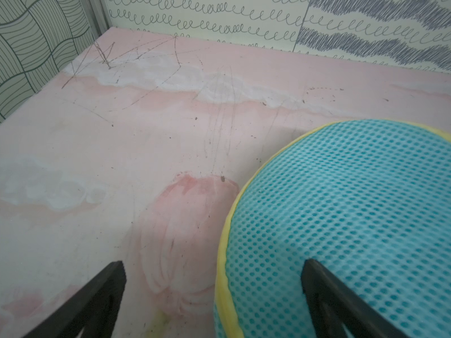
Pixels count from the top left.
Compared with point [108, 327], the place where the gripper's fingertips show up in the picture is higher.
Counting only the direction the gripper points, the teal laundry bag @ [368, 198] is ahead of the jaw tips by 2.3 centimetres.
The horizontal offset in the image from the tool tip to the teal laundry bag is 8.6 centimetres right.
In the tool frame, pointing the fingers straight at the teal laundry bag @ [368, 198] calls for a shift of 8.6 centimetres right and 2.5 centimetres up.
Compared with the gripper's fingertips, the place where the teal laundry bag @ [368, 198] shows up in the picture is higher.
